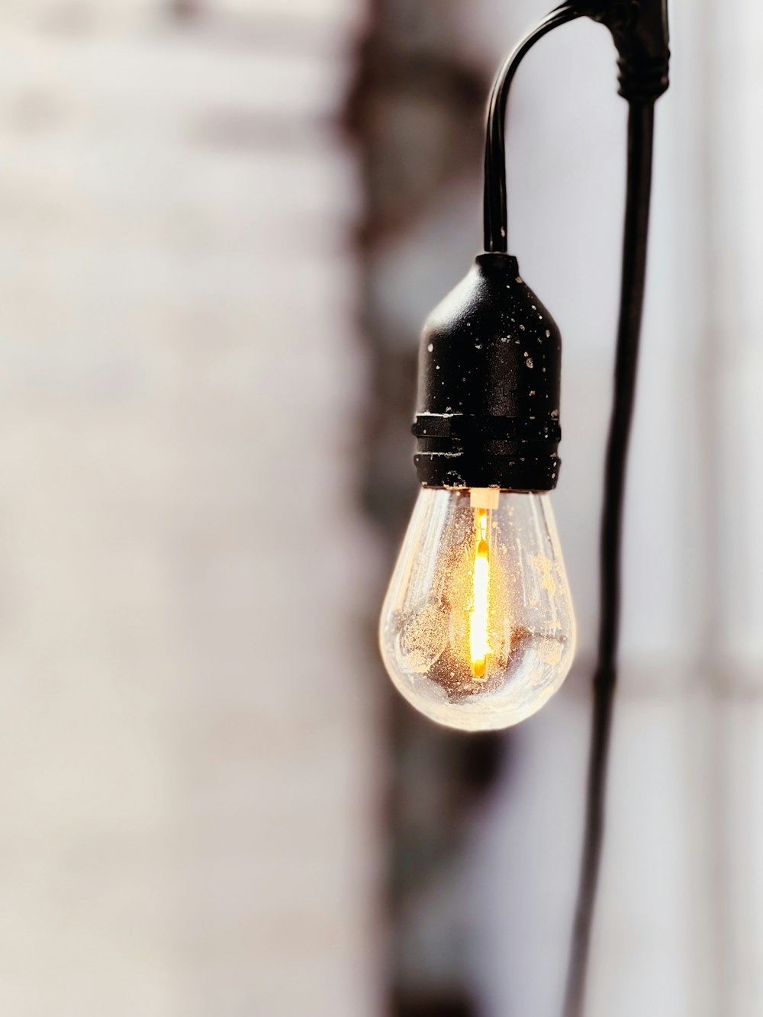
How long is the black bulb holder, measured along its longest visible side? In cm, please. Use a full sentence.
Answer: From one end to the other, the black bulb holder is roughly 6.6 cm.
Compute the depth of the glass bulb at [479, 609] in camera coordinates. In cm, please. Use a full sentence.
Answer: From the viewpoint of this photo, the glass bulb at [479, 609] is 38.2 cm away.
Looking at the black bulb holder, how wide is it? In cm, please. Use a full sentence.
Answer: A grasp on the black bulb holder requires a jaw opening of about 3.9 cm.
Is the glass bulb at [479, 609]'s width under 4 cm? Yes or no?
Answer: No
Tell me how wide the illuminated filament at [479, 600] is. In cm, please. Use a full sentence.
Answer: The real-world width of the illuminated filament at [479, 600] is close to 0.4 cm.
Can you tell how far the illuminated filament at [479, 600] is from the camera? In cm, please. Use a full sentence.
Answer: Relative to the camera, the illuminated filament at [479, 600] sits at a depth of 38.3 cm.
